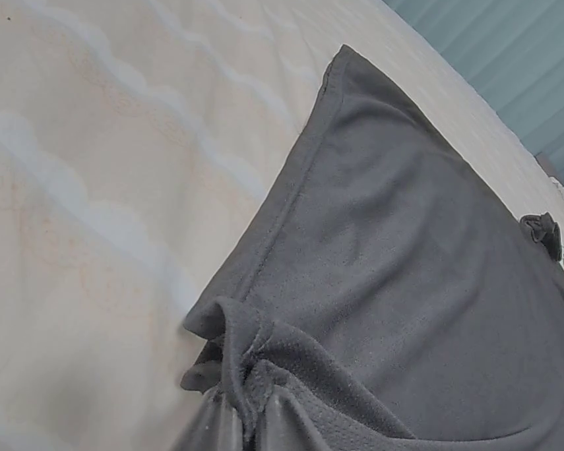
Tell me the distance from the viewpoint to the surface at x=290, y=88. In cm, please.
26 cm
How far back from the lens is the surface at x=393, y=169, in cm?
27 cm
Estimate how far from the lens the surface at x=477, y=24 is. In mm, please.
1295 mm
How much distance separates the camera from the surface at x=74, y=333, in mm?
94 mm
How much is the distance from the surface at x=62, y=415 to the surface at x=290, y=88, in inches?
10 in
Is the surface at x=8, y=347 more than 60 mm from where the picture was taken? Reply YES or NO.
YES
